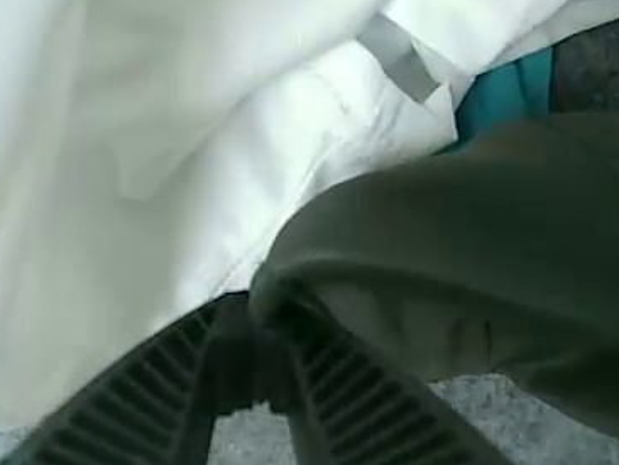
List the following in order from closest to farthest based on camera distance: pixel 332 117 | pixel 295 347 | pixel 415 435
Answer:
pixel 415 435
pixel 295 347
pixel 332 117

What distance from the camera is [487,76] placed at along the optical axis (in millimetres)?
197

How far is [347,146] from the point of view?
176 millimetres

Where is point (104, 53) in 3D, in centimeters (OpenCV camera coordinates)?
(-3.8, -3.3, 13.8)

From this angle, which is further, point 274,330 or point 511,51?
point 511,51

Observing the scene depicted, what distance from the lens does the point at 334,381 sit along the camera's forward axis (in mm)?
108

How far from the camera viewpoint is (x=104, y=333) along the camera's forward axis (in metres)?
0.166

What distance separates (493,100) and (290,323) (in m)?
0.104

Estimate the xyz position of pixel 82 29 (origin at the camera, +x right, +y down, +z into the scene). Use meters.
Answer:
(-0.036, -0.032, 0.119)

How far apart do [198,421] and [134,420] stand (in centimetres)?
1.0

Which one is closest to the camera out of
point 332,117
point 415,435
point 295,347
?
point 415,435

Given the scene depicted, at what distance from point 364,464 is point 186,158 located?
0.326ft

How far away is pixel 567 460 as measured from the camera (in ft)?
0.739

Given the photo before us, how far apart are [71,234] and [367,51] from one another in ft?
0.249

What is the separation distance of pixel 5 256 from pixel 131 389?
0.032m

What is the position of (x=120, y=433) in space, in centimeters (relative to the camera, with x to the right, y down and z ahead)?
(-2.4, 2.5, 9.7)

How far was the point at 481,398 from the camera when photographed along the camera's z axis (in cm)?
22.6

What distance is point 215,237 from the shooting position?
0.181 metres

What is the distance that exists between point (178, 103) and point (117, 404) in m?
0.074

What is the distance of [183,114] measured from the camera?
0.161 m

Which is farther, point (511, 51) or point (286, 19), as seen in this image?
point (511, 51)

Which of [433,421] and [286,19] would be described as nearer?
[433,421]

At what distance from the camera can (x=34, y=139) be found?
117 millimetres
